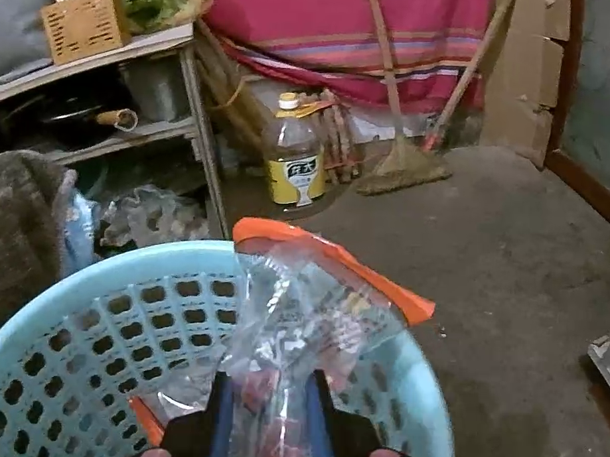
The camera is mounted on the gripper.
Turning the camera which way, right or left, would succeed in moving the light blue plastic basket near (40, 404) toward the centre of the frame?
Left.
To put the light blue plastic basket near (40, 404) at the image centre by turning the camera, should the camera turn right or left?
Left.
